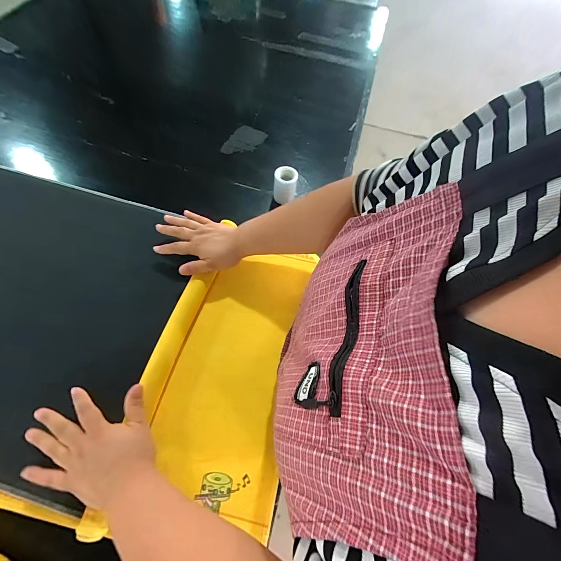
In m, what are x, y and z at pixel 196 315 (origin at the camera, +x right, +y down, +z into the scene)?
(-0.148, 0.062, 0.499)

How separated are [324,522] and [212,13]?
5.900ft

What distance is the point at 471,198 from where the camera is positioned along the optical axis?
204 mm

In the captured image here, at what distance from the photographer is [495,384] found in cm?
13.8

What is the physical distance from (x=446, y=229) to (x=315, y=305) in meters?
0.142

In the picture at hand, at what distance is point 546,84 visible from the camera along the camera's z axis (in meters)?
0.199

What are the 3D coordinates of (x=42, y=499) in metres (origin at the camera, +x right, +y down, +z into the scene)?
(-0.322, 0.297, 0.383)

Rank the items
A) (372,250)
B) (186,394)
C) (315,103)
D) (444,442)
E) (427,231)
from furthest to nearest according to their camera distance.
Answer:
1. (315,103)
2. (186,394)
3. (372,250)
4. (427,231)
5. (444,442)

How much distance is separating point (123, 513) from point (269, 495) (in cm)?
19.2

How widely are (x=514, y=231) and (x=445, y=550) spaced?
172 mm

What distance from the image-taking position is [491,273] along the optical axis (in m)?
0.170

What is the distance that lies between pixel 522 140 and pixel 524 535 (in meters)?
0.224

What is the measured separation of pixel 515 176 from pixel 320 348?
18.8 centimetres

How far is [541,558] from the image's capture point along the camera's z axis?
105 mm

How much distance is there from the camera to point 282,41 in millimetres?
1089

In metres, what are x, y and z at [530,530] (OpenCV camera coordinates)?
(0.097, 0.098, 0.110)

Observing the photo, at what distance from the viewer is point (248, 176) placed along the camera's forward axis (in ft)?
2.317

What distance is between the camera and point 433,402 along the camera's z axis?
0.155 metres

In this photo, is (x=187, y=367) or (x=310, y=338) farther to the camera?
(x=187, y=367)

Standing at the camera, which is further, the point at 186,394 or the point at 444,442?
the point at 186,394

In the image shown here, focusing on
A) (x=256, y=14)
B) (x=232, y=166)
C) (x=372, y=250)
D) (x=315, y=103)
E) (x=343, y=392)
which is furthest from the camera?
(x=256, y=14)

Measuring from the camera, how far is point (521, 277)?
0.518 feet

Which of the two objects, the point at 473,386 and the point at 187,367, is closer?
the point at 473,386
